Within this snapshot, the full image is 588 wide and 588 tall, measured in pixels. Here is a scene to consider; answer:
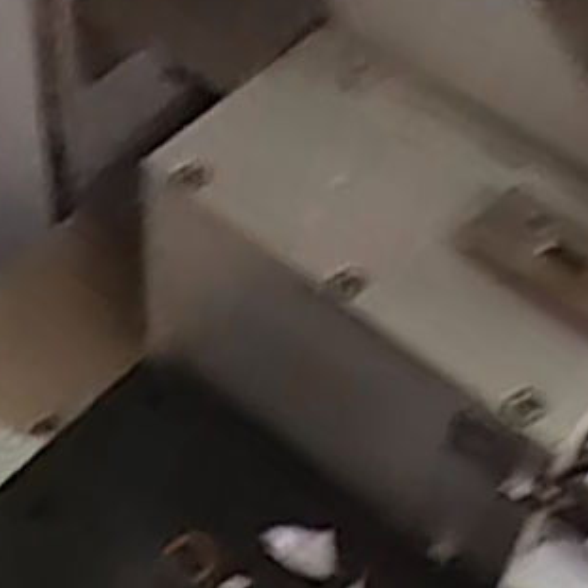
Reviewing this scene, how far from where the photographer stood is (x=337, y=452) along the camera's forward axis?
0.557 m

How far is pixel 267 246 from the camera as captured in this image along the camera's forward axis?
0.504 m

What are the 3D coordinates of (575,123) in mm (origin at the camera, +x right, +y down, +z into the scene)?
(111, -67, 529)

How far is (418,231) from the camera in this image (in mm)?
513

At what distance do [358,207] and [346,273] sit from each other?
0.109 feet

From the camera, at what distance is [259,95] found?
53.5 centimetres

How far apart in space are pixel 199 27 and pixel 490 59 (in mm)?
150

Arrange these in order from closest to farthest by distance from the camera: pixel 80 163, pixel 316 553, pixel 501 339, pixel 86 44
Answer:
pixel 501 339
pixel 316 553
pixel 86 44
pixel 80 163

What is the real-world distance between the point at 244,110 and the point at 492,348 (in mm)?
136

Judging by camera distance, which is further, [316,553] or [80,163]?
[80,163]

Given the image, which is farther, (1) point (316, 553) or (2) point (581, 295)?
(1) point (316, 553)

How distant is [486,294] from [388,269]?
0.123 feet

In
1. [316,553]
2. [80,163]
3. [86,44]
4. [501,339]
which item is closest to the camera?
[501,339]

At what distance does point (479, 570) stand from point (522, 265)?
0.136 m

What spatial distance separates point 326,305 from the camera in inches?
19.67

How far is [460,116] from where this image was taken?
55.6cm

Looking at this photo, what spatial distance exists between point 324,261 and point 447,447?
0.276ft

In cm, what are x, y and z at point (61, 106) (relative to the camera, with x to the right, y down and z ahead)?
(-11.9, -9.6, 67.5)

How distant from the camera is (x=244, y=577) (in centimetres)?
55.4

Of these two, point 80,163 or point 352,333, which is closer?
point 352,333

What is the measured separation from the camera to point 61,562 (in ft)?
1.857

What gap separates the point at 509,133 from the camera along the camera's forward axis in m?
0.551

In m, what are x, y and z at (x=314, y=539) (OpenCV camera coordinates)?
(0.008, 0.101, 0.551)
